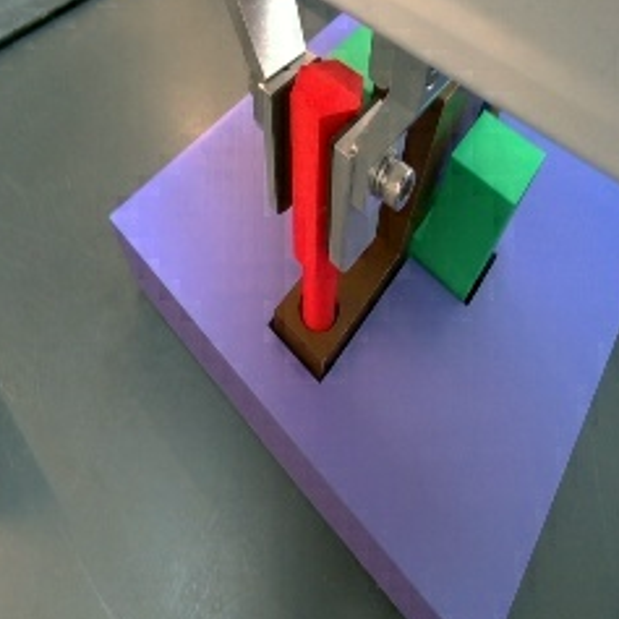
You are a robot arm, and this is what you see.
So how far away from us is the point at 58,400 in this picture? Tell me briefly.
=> About 231 mm.
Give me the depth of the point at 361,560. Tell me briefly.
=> Looks like 200 mm.
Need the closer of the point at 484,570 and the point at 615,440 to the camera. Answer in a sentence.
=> The closer one is the point at 484,570.
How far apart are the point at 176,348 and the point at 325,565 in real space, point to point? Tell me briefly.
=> 127 mm or so.
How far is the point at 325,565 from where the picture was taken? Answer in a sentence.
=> That's 209 mm.
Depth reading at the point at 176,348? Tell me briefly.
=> Close to 248 mm.
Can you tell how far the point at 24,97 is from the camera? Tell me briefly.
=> 323 mm.
